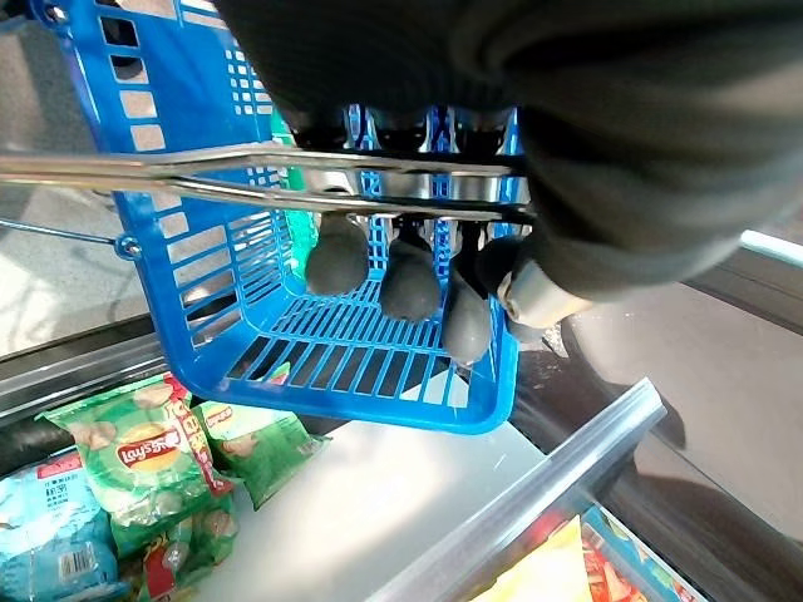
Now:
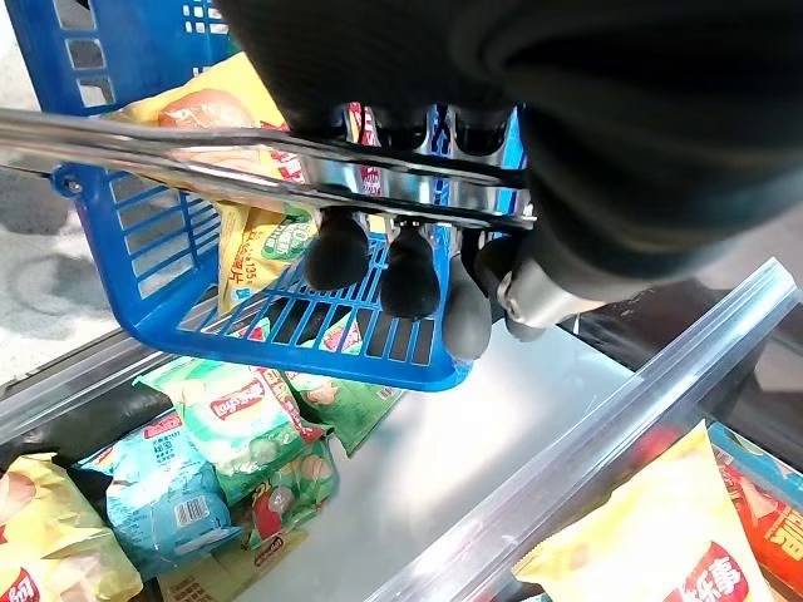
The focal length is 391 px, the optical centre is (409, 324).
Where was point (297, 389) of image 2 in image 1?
[216, 438]
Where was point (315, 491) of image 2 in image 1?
[215, 548]
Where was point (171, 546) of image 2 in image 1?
[48, 599]
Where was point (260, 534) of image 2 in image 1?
[149, 593]
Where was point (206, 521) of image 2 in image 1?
[92, 574]
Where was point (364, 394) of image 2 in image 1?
[284, 447]
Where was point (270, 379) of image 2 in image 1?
[188, 428]
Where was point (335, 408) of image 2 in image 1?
[251, 460]
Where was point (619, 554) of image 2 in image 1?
out of view
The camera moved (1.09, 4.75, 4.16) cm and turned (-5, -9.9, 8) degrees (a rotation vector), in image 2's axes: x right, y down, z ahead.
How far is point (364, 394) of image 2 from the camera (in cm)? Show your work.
Same point in image 1: (284, 447)
Lens distortion: small
Without the rotation = (284, 447) rotated by (5, 9.9, -8) degrees = (372, 417)
Shift in y = 417 - 394 = 23 px
Pixels from centre = 417 - 324 = 93 px
Depth = (focal length · move down - pixels from centre · move ahead) / shift = (391 · 4.75 - 93 · 4.16) / 23 = (1857.25 - 386.88) / 23 = 1470.37 / 23 = 63.9 cm
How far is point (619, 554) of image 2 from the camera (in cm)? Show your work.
Same point in image 1: out of view, so can't triangulate
Depth ≈ 28.3 cm
